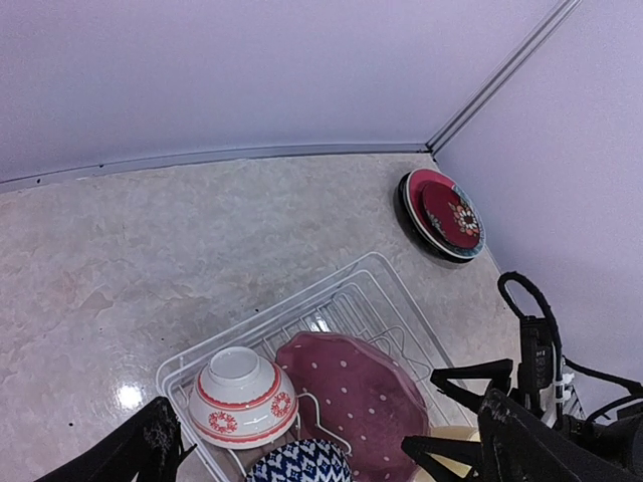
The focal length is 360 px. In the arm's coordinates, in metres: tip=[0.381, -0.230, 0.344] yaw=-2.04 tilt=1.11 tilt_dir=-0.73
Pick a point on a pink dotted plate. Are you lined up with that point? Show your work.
Pink dotted plate: at (372, 402)
Going straight down, the gripper lands at: (208, 435)
Gap right in the picture ≈ 0.138 m
Gap up in the picture ≈ 0.035 m
Picture right, in the arm's axes = (cos(yaw), sin(yaw)) = (cos(-2.04), sin(-2.04)) = (-0.452, -0.892)
Picture up, in the arm's axes = (-sin(yaw), cos(yaw)) = (0.892, -0.452)
Move = gap right × picture right + gap up × picture up = 0.138 × (-0.452, -0.892) + 0.035 × (0.892, -0.452) = (-0.031, -0.139) m
Goal = tip + move = (0.381, -0.230) + (-0.031, -0.139) = (0.350, -0.369) m
Length of the move = √((-0.031)² + (-0.139)²) = 0.142 m
Lined up (within 0.02 m)? 0.142 ≥ 0.02, so no
